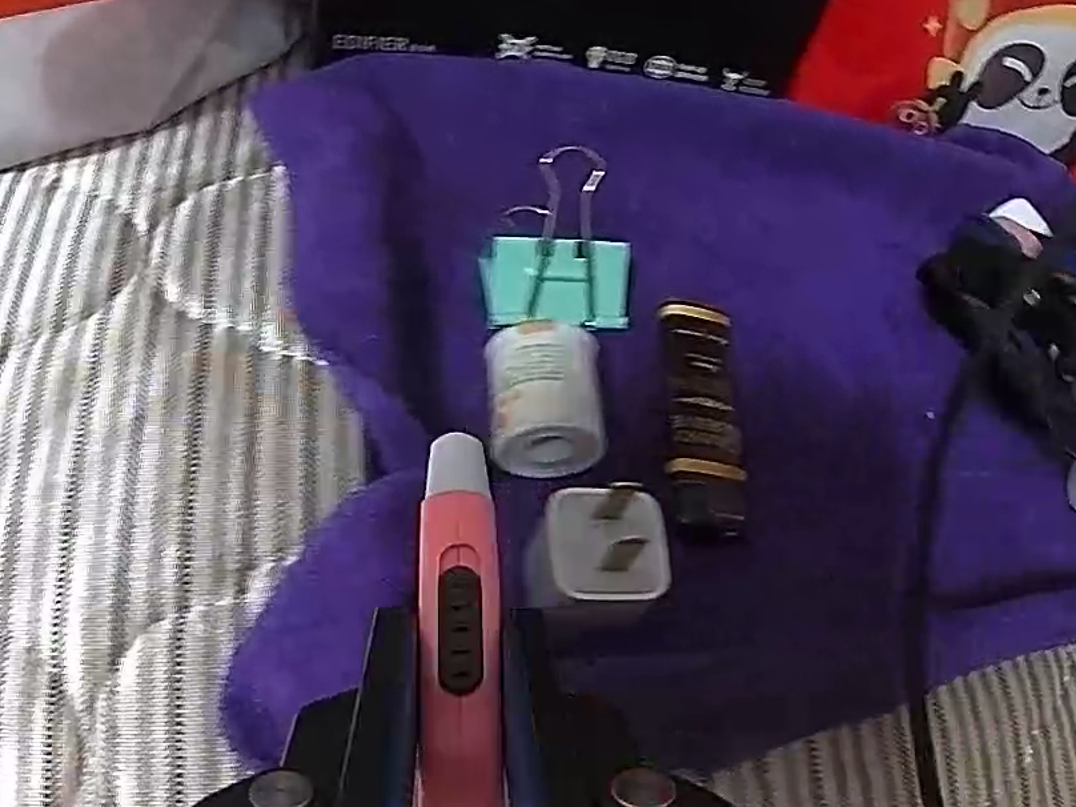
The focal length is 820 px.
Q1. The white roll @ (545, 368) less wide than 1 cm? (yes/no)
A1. No

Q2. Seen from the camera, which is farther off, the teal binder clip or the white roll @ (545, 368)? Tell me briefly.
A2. The teal binder clip lies farther out.

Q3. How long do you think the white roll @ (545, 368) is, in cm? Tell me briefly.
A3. Roughly 3.9 cm at its longest.

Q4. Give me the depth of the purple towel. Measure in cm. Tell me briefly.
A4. 29.0 cm from the camera.

